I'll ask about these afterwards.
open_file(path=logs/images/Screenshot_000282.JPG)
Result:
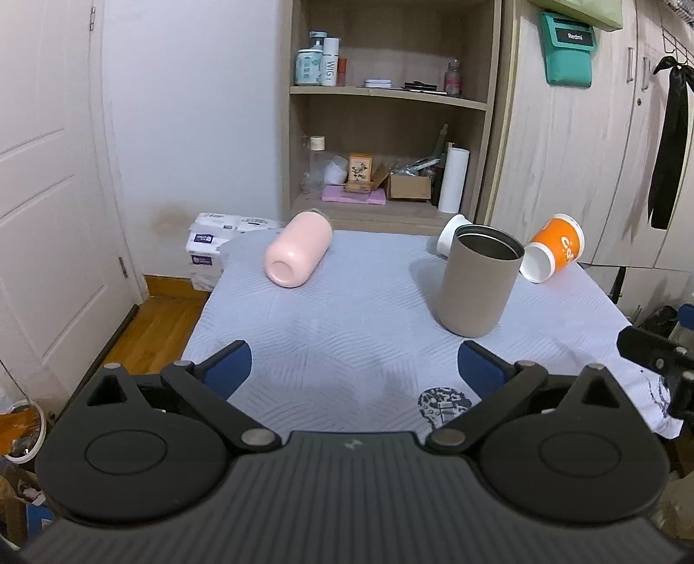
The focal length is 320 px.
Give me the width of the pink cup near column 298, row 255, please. 0.059 m
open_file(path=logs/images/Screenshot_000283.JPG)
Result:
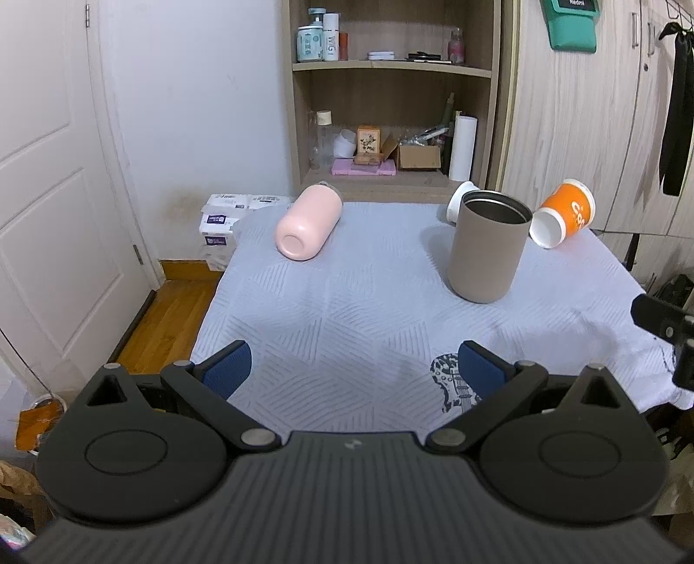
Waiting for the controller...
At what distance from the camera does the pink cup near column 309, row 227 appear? 0.363 m
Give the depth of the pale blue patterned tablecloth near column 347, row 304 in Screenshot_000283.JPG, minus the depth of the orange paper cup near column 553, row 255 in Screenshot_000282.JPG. -0.070 m
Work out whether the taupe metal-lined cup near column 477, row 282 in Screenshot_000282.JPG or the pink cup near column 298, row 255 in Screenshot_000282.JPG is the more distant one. The pink cup
